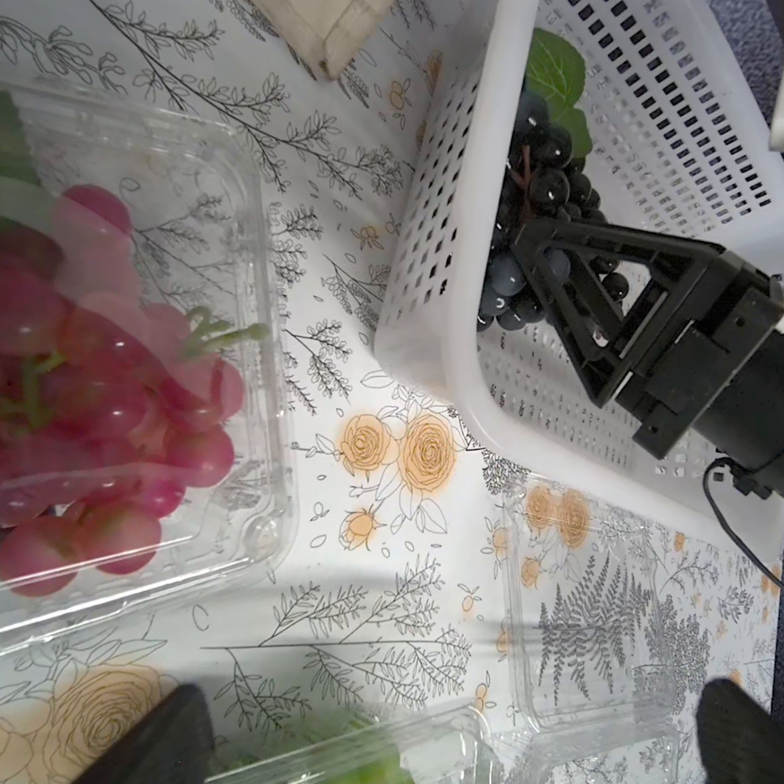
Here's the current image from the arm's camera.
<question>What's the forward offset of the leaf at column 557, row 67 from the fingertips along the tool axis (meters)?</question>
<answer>Around 0.242 m forward.</answer>
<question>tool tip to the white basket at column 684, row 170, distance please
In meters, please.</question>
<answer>My estimate: 0.393 m.</answer>
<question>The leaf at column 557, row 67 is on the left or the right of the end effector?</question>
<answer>Hmm, right.</answer>
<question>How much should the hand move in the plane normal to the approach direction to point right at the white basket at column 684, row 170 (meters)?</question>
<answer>The gripper should go 0.171 m right and 0.054 m up.</answer>
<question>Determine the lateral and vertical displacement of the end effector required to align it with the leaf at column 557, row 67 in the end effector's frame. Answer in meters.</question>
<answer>Aligning the claw with the leaf at column 557, row 67 in the gripper's own frame takes 0.055 m right and 0.107 m up.</answer>
